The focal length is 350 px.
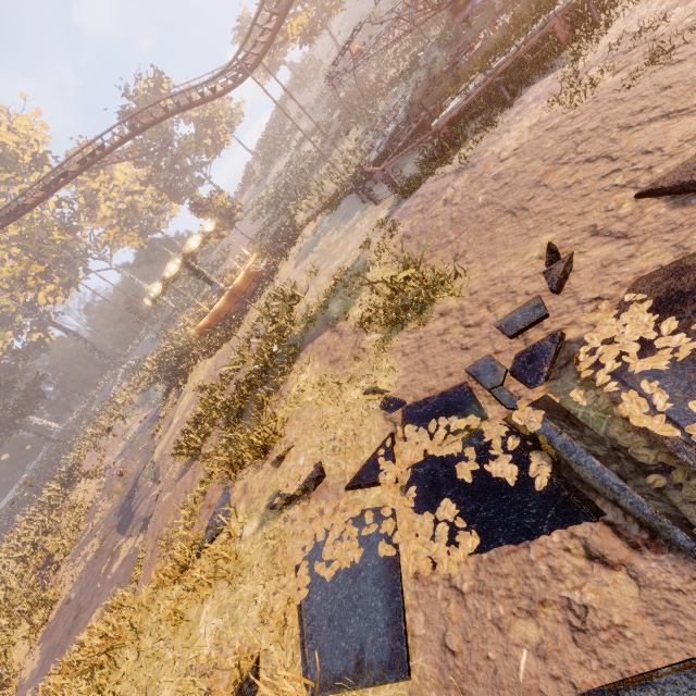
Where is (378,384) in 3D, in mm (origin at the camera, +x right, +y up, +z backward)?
(541, -636, -6078)

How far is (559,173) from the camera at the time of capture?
5.71m

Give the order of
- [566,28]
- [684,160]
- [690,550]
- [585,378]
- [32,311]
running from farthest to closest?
[32,311], [566,28], [684,160], [585,378], [690,550]

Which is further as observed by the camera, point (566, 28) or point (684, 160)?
point (566, 28)

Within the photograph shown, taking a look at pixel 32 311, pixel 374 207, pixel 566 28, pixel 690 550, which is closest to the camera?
pixel 690 550

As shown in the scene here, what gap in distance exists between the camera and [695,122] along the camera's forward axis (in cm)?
437

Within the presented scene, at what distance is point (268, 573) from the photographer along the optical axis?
5133 mm

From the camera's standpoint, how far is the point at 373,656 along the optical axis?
10.8ft

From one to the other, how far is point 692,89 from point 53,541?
34.0 meters

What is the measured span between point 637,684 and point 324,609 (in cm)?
300

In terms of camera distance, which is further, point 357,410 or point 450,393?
point 357,410

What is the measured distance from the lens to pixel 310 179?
34375 millimetres

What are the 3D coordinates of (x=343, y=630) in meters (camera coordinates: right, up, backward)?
(-0.05, -2.99, -3.69)

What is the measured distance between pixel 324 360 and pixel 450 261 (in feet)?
11.0

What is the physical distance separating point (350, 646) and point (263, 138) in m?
75.0

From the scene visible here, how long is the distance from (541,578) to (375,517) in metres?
1.99

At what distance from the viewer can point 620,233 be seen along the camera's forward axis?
420 cm

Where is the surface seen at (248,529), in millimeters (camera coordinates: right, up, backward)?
(-1666, -3032, -5828)

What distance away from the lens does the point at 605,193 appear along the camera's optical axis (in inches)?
190

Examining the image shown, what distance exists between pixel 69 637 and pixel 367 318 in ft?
44.3

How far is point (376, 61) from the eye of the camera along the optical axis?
1506 inches

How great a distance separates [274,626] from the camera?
171 inches

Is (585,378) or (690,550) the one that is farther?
(585,378)
